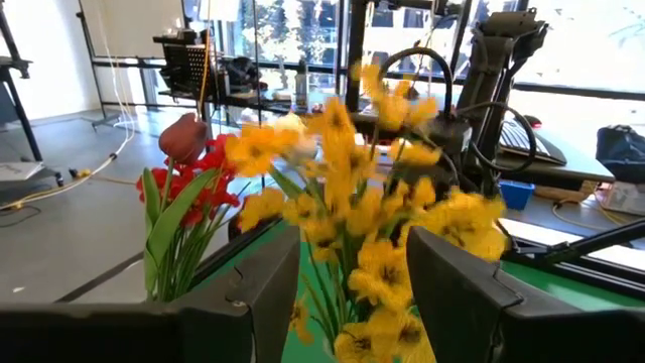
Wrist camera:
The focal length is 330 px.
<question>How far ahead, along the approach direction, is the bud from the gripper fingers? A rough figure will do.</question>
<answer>Looking down the gripper's axis, the fingertips are behind the bud by 18 cm.</answer>
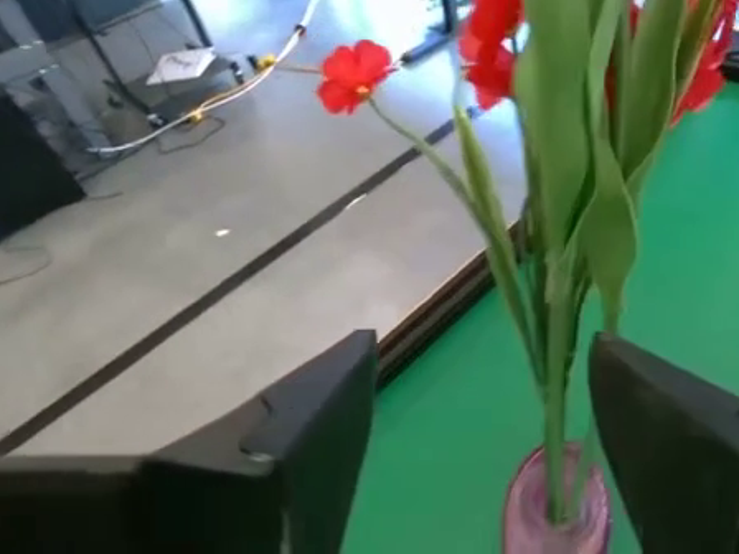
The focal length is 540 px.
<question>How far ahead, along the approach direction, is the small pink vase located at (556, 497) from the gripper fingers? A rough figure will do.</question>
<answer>Looking down the gripper's axis, the fingertips are behind the small pink vase located at (556, 497) by 7 cm.</answer>
